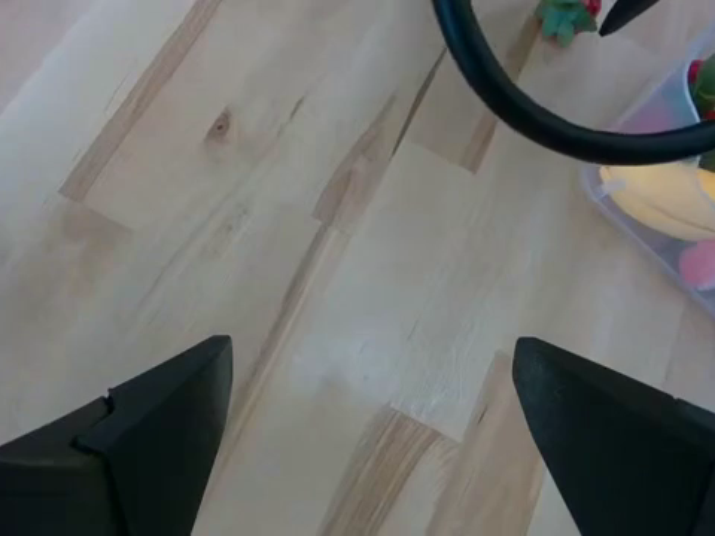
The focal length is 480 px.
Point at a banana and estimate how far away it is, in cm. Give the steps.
Pixel: (663, 192)
Opposite edges: (679, 238), (694, 169)
Apparent span = √((694 - 679)² + (238 - 169)²) = 71 px
True span ≈ 3.4 cm
Depth = focal length × true span / apparent span = 480 × 3.4 / 71 = 23.0 cm
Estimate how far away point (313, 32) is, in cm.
26.2
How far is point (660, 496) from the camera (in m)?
0.066
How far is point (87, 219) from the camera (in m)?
0.221
